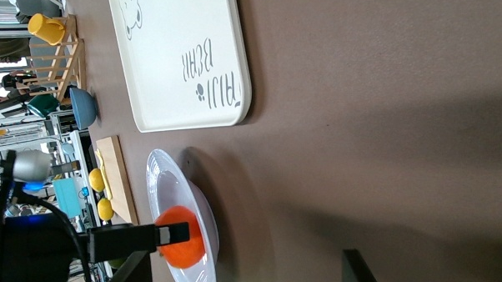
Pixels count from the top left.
The gap from the gripper tips to the orange seen at (179, 255) is around 0.236 m.
The side-to-side move that centers the gripper on the plate seen at (163, 178) is 0.134 m left.
Along the tool axis, the plate seen at (163, 178) sits beyond the tool tip by 0.288 m.
